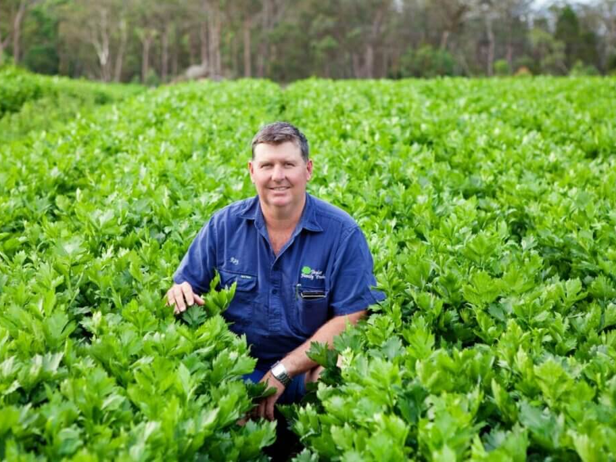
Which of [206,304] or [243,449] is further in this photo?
[206,304]

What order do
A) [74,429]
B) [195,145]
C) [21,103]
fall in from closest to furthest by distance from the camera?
[74,429] → [195,145] → [21,103]

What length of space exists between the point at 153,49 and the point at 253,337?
75937mm

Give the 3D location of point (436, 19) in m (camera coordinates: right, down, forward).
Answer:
(14.10, -23.15, 63.85)

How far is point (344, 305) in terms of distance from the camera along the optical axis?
10.2ft

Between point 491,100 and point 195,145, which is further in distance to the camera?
point 491,100

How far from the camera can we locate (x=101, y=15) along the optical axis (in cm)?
5651

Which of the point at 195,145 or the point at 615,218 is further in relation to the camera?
the point at 195,145

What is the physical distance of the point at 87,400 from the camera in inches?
78.2

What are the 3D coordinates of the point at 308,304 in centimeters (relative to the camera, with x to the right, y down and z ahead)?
(0, 40, 318)

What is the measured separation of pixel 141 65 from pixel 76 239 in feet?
251

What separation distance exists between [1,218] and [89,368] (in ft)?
8.16

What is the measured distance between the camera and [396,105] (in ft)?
36.7

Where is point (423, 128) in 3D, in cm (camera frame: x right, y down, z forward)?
(158, -141, 797)

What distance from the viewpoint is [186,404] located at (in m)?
2.05

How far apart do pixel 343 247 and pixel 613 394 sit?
1482 millimetres

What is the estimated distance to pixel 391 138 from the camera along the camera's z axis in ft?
24.7

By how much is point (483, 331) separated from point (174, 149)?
487 cm

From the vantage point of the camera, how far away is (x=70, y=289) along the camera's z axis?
296 centimetres

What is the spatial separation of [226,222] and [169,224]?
1079 mm

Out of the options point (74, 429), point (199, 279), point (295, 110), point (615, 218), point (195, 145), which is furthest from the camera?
point (295, 110)

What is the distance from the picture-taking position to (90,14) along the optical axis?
188ft

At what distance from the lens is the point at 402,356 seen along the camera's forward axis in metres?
2.37
